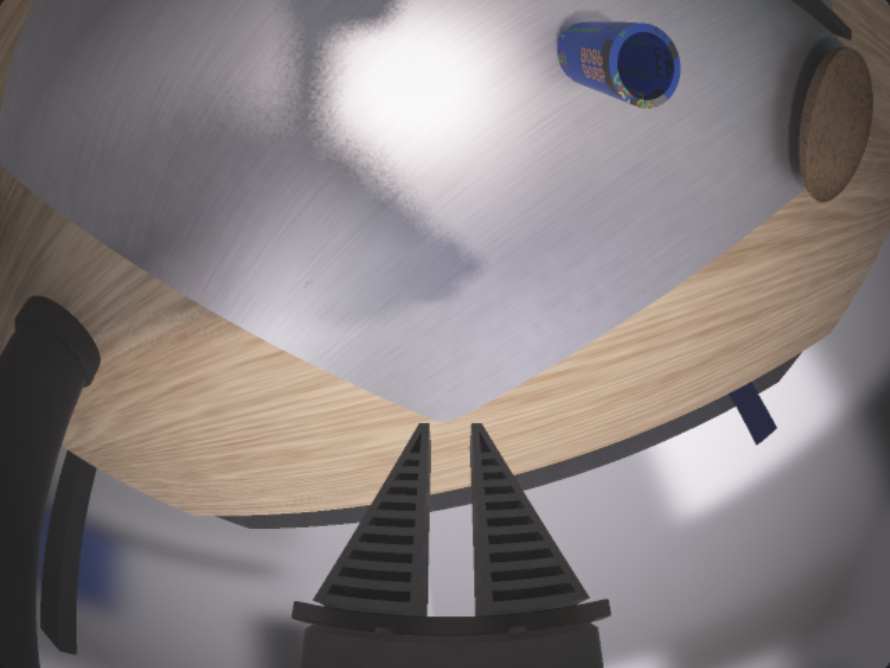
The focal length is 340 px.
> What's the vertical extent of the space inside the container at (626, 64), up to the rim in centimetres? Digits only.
3.7
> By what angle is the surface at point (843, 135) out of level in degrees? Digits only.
2
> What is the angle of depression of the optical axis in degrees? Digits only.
42
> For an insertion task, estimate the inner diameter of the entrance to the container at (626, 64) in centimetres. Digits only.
2.5
